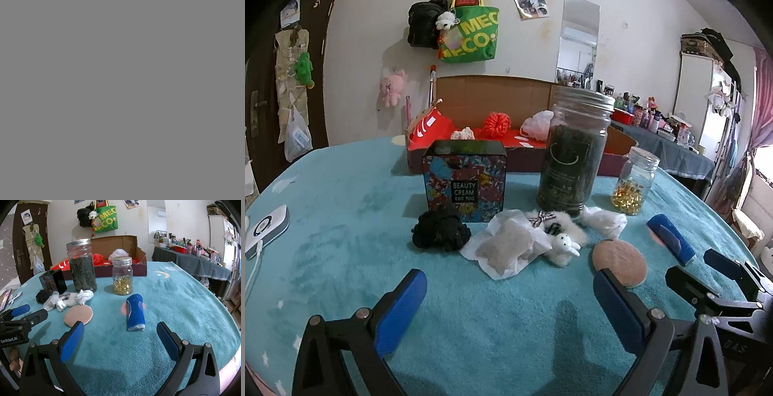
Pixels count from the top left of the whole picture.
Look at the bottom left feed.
> Would the rolled blue cloth at pixel <135, 311> make it through a 7 centimeters-wide passage?
Yes.
